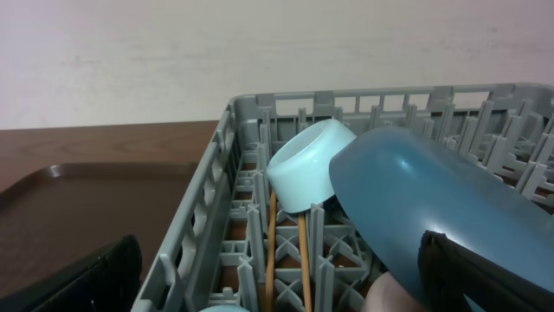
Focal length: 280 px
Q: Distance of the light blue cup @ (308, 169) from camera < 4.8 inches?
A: no
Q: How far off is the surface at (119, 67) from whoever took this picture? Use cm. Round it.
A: I'd say 60 centimetres.
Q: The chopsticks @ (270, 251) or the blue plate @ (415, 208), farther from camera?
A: The chopsticks is more distant.
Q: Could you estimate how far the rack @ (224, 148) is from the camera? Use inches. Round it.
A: Looks like 14 inches.
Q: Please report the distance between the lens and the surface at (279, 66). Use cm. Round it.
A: Depth: 58 centimetres.
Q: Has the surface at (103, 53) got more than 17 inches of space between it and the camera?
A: yes
